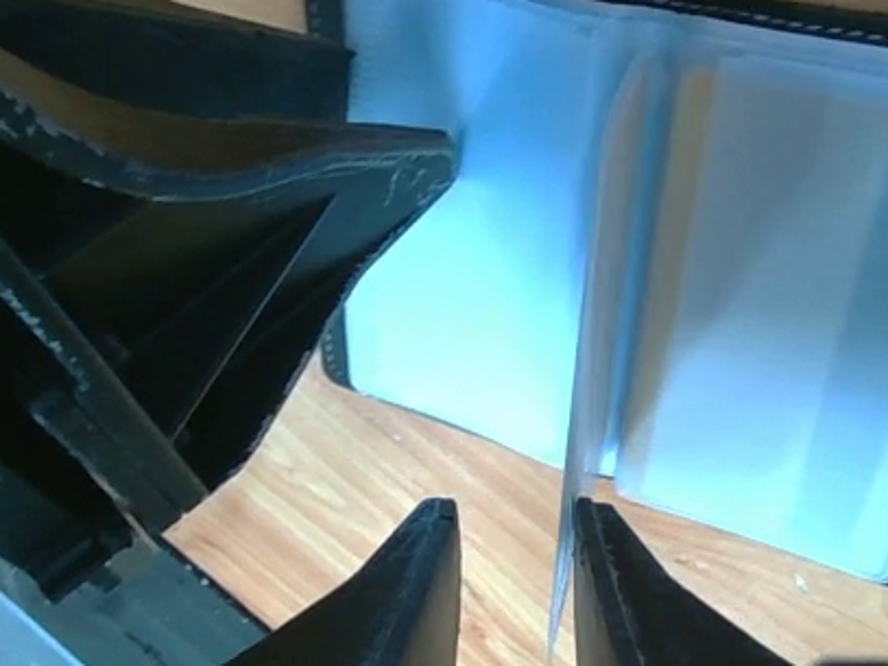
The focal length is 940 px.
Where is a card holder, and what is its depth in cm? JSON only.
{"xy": [751, 287], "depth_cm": 17.0}
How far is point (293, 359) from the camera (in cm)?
16.6
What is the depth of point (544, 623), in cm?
25.2
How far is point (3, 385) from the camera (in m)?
0.113
